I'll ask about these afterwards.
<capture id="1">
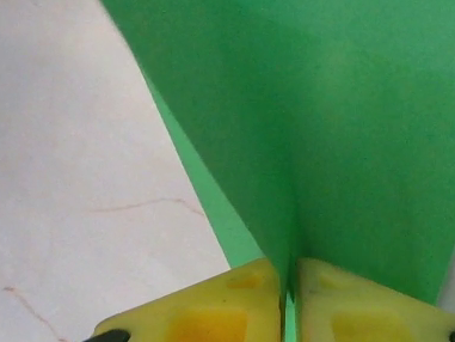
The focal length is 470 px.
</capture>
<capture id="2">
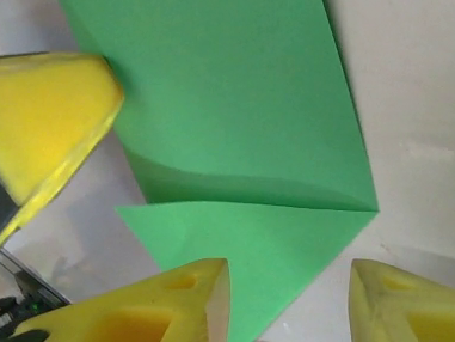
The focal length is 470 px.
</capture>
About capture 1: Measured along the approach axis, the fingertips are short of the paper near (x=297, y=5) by 0.025 meters.
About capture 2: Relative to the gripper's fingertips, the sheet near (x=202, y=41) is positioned 0.023 meters left, 0.034 meters up and 0.047 meters forward.
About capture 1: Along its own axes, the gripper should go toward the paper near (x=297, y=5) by 0.001 meters right and 0.049 meters up.
